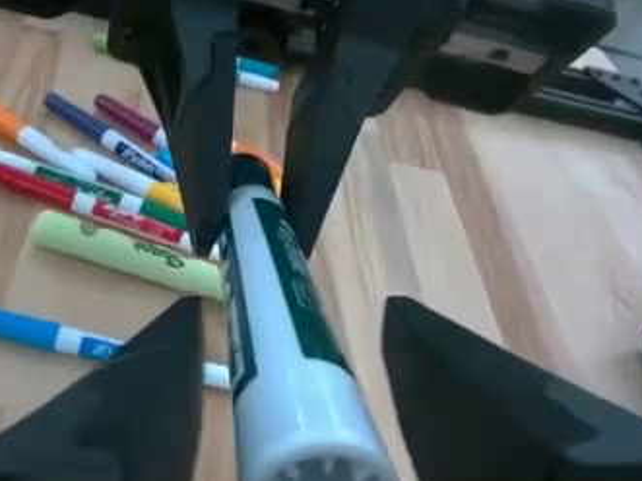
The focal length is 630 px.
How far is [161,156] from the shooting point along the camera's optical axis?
0.361 metres

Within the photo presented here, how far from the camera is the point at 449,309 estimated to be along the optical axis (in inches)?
14.63

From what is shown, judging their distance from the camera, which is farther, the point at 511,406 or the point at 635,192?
the point at 635,192

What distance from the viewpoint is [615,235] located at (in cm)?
48.5

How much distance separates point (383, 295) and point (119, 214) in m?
0.151

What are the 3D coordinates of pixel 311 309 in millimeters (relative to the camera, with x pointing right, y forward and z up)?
(-2, 97, -10)

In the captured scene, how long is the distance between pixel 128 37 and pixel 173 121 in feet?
0.101

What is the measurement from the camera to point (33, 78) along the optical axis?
0.379 m

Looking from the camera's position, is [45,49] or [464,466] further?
[45,49]

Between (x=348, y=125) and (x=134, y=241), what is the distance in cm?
18.8

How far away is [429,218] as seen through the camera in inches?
16.64

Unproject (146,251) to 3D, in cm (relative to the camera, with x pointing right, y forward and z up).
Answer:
(-8.7, 30.6, -0.5)

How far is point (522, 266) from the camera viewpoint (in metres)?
0.421

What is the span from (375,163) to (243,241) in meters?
0.330

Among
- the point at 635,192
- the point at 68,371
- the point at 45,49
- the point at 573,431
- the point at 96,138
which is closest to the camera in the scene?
the point at 573,431

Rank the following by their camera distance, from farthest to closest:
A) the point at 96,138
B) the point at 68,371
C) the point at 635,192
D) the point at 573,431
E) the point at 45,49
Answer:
the point at 635,192
the point at 45,49
the point at 96,138
the point at 68,371
the point at 573,431

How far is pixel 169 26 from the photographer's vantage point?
0.146 meters

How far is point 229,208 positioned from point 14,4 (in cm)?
10.1

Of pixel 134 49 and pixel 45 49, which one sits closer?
pixel 134 49

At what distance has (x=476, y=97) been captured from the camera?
0.719 feet

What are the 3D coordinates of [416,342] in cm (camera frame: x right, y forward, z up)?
(1.3, 9.3, -1.4)

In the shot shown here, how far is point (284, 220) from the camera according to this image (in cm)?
13.4

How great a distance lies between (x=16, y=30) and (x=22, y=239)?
0.192 meters
